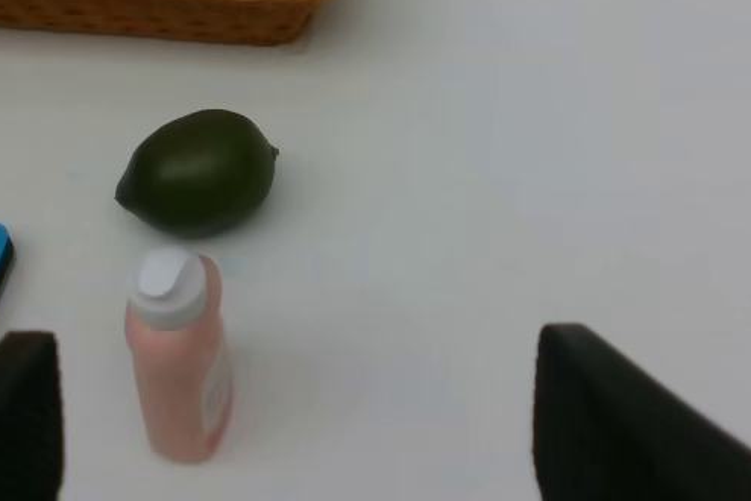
<question>Which of the pink bottle at 175,330 or the whole avocado survives longer if the picture is cropped upward from its bottom?</question>
<answer>the whole avocado</answer>
<question>Suppose two copies of the whole avocado slid sideways at the same speed in opposite directions. Which way, right or left, is the one that exits the photo first going?</question>
<answer>left</answer>
<question>If a curtain were drawn across the photo starting from the right edge, would the whole avocado be hidden before the centre is?</question>
<answer>no</answer>
<question>In image coordinates where y increases downward, which object has the smaller y value: the whole avocado or the pink bottle at 175,330?</question>
<answer>the whole avocado</answer>
